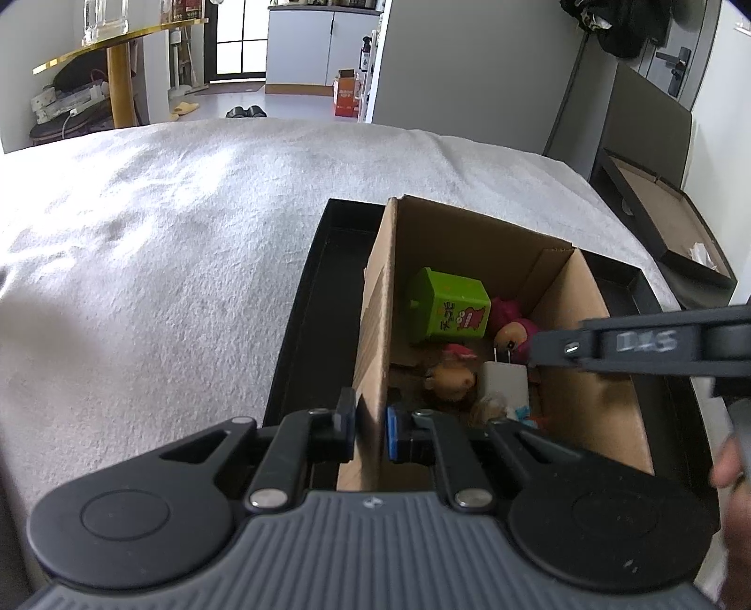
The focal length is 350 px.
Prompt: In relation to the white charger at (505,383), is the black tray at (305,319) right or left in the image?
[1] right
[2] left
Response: 2

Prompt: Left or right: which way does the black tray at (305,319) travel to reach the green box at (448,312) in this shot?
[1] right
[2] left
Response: 1

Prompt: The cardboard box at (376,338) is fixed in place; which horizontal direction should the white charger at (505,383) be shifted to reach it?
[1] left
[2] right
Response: 1

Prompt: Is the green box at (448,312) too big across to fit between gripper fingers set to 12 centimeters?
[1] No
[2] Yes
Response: 1

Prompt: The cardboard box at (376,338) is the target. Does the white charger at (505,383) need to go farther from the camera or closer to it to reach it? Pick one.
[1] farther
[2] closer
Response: 2

